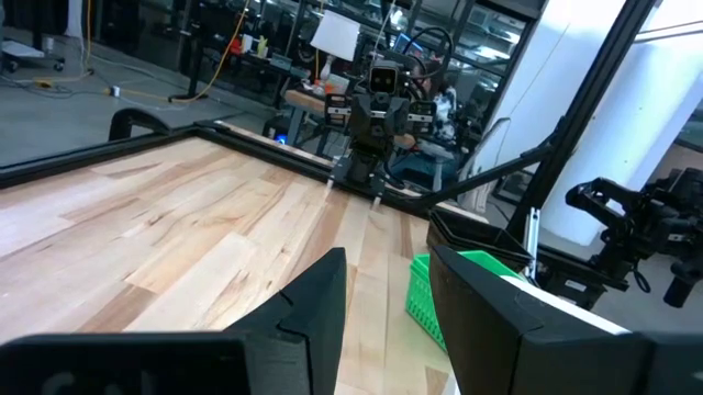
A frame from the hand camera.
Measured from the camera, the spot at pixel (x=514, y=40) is 4.338 m away.
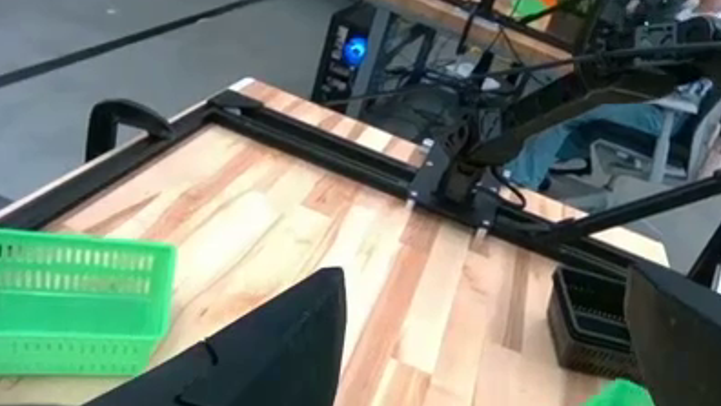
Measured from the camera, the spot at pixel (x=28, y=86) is 2.534 m away.
